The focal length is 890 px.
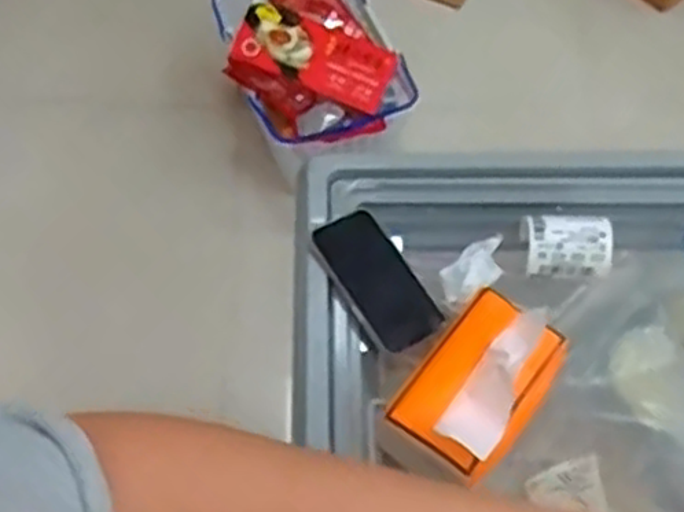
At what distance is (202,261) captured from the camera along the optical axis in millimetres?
2195

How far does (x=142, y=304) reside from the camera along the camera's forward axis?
2.188 metres

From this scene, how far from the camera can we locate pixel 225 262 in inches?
86.56

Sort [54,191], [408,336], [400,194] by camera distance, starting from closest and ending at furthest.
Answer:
[408,336]
[400,194]
[54,191]

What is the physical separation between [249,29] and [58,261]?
82.7 cm

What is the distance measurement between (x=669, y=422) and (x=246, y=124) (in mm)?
1423

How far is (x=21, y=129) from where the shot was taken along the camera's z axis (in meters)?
2.010

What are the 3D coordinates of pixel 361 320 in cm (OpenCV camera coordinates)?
(1.9, 6.0, 83.2)

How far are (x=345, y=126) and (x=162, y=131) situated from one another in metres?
0.564

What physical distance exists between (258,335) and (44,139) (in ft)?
2.230

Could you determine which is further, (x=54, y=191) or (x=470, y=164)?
(x=54, y=191)

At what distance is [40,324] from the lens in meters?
2.161

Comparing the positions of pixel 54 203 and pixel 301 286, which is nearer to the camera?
pixel 301 286

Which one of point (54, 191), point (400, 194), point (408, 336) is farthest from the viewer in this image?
point (54, 191)

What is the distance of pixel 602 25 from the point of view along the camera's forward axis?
2.164 metres

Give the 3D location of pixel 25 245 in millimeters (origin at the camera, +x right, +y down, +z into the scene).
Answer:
(-750, -26, 2102)

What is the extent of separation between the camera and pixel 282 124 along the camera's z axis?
69.33 inches

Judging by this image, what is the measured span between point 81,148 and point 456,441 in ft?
5.246

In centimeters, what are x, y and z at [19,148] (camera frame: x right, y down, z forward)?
(-73.1, -24.3, 201.9)

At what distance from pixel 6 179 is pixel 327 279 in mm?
1417

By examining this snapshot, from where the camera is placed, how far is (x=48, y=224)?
2.116 m

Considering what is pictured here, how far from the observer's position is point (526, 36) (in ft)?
7.183
